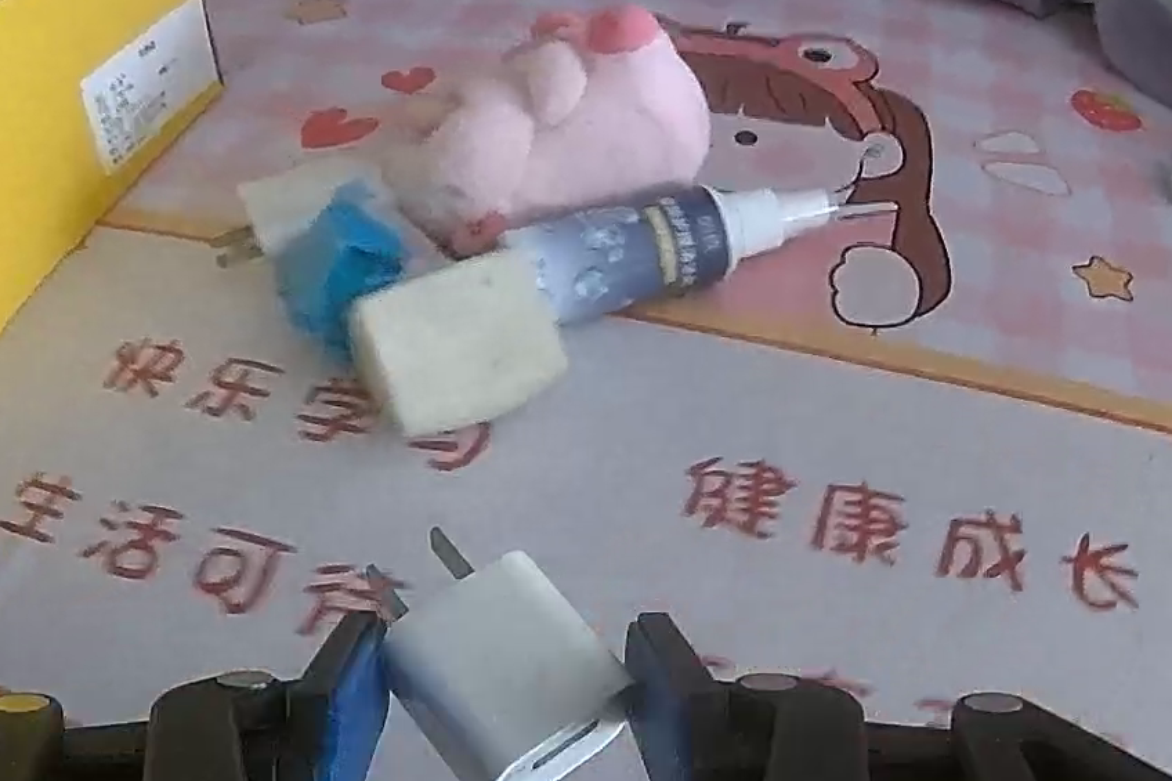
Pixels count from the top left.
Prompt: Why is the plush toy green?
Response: It's pink, not green.

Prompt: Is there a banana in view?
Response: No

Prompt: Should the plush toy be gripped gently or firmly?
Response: Gently

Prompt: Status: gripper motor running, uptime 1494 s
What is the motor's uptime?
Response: The gripper motor's uptime is 1494 s.

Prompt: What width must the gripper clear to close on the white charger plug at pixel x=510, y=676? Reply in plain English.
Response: Around 2.6 centimeters across.

